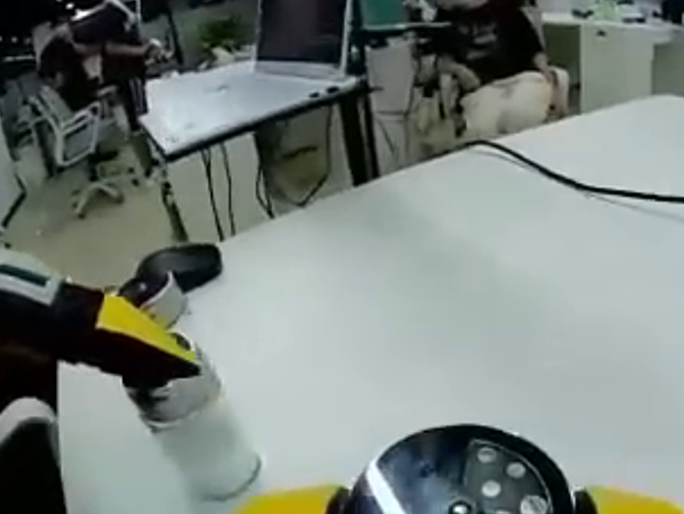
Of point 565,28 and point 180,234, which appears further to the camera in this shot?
point 565,28

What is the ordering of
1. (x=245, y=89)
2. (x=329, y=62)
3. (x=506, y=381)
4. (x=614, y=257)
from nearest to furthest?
(x=506, y=381)
(x=614, y=257)
(x=329, y=62)
(x=245, y=89)

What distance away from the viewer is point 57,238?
3088 mm

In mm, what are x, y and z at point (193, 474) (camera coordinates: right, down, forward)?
(-88, 116, 236)

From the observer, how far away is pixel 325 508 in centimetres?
9.8

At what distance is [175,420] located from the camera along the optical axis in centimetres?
21.3

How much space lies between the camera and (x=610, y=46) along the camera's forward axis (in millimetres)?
2740

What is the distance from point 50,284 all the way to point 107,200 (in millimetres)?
3819

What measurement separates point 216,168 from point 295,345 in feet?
5.982

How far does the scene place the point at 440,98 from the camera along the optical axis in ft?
6.570

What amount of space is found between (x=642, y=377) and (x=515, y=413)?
0.089m

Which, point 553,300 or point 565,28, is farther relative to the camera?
point 565,28

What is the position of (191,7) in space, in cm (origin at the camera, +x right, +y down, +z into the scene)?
(-160.0, -237.9, 405.8)

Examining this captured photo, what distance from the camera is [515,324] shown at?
325 mm

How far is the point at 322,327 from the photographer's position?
1.212ft

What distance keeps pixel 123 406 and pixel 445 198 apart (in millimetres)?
397

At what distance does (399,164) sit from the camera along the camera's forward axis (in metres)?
2.085

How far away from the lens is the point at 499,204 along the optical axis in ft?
1.617

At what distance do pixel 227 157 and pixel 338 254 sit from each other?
1.706 meters

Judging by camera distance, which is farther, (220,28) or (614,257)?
(220,28)

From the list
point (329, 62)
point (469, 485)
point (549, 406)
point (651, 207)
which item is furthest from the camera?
point (329, 62)

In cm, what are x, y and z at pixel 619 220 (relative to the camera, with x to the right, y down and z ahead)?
(27.6, -3.9, 41.9)

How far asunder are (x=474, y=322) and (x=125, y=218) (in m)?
3.187
